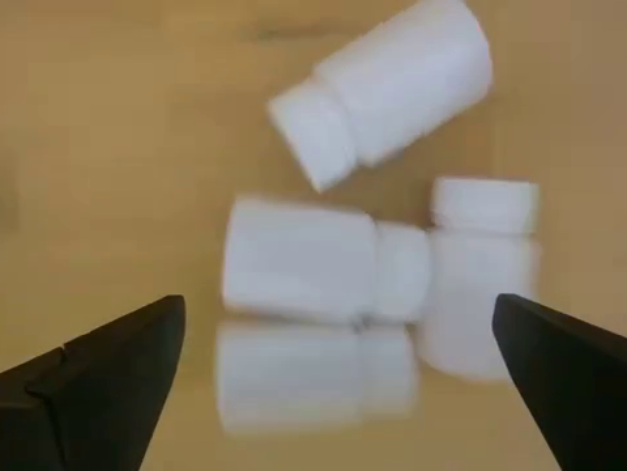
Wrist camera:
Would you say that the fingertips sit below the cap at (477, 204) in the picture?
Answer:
Yes.
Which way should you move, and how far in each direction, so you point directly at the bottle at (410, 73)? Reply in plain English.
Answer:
Centering the claw on the bottle at (410, 73) means moving it 2.2 centimetres to the right and 5.7 centimetres up.
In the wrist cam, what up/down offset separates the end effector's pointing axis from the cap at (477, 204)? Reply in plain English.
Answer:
The vertical component of the cap at (477, 204)'s offset from the gripper axis, in the wrist image, is 1.6 centimetres up.
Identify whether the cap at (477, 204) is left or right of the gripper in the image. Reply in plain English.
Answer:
To grasp the cap at (477, 204), the jaws have to slide right.
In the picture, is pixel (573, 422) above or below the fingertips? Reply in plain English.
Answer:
In the picture, pixel (573, 422) is below the fingertips.
